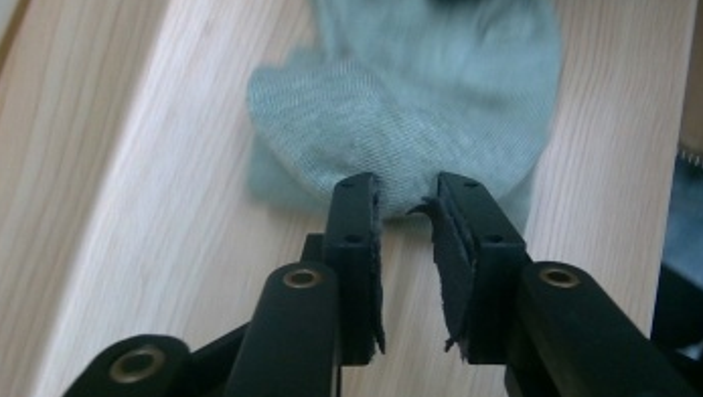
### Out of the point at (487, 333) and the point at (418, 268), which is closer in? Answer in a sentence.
Of the point at (487, 333) and the point at (418, 268), the camera is closer to the point at (487, 333).

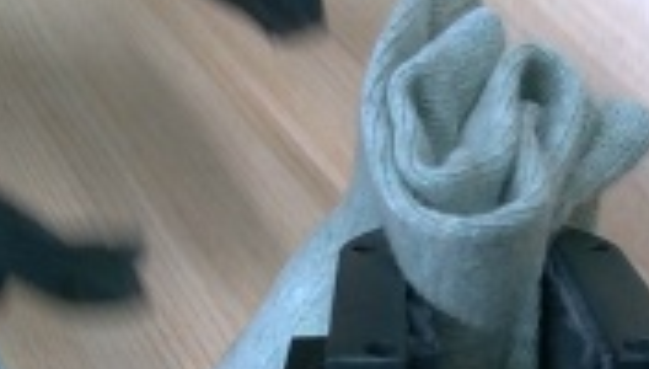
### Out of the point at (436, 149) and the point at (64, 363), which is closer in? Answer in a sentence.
Of the point at (436, 149) and the point at (64, 363), the camera is closer to the point at (436, 149).

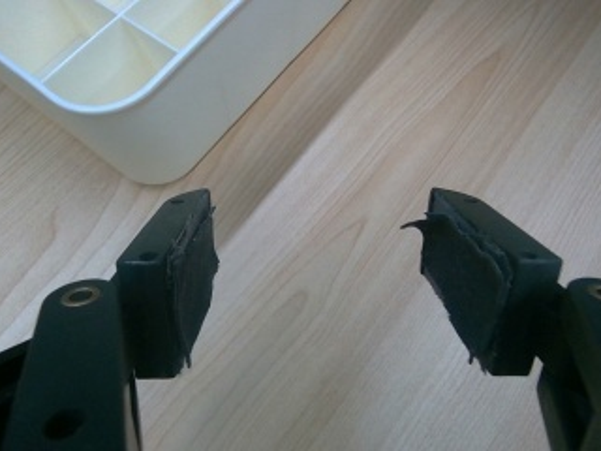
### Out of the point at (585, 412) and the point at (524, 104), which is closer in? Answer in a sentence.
Of the point at (585, 412) and the point at (524, 104), the camera is closer to the point at (585, 412).

